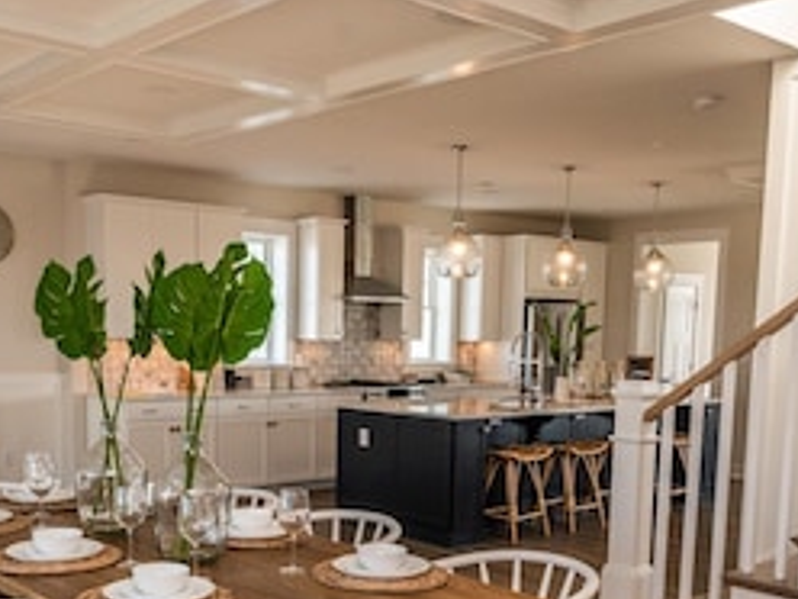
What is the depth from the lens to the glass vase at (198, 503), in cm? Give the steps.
Opposite edges: (179, 430), (164, 557)
Actual span across the line of sight ~ 35.8 cm
Span in pixels = sqrt((179 - 164)**2 + (557 - 430)**2) = 128 px
Focal length ~ 1010 px
Depth = focal length * actual span / span in pixels = 1010 * 35.8 / 128 = 282.5 cm
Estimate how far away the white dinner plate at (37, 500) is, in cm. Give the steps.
Opposite edges: (0, 494), (75, 503)
Actual span across the line of sight ~ 27.9 cm
Span in pixels = sqrt((75 - 0)**2 + (503 - 494)**2) = 76 px
Depth = focal length * actual span / span in pixels = 1010 * 27.9 / 76 = 370.8 cm
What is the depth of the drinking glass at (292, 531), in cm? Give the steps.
Opposite edges: (294, 486), (294, 574)
Actual span across the line of sight ~ 25.4 cm
Span in pixels = 574 - 486 = 88 px
Depth = focal length * actual span / span in pixels = 1010 * 25.4 / 88 = 291.5 cm
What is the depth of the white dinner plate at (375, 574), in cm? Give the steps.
Opposite edges: (331, 566), (431, 570)
Actual span across the line of sight ~ 26.1 cm
Span in pixels = sqrt((431 - 331)**2 + (570 - 566)**2) = 100 px
Depth = focal length * actual span / span in pixels = 1010 * 26.1 / 100 = 263.6 cm
